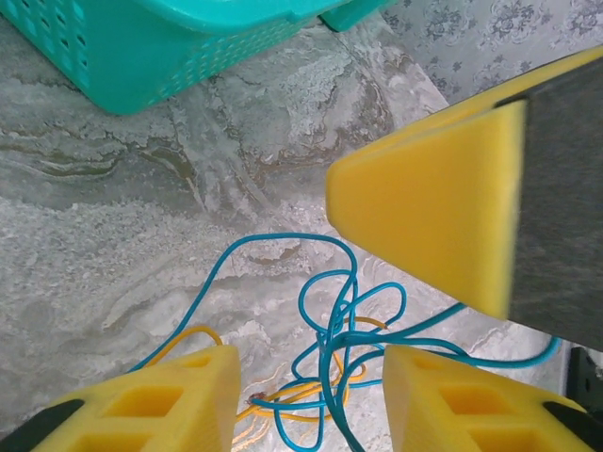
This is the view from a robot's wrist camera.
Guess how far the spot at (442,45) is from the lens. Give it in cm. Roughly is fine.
52 centimetres.
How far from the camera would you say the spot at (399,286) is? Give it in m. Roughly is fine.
0.26 metres.
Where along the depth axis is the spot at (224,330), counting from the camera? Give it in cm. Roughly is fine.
18 centimetres.
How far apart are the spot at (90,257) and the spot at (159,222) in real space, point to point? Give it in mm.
36 millimetres.
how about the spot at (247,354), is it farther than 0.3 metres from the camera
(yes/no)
No.
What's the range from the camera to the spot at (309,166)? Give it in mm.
272 millimetres.
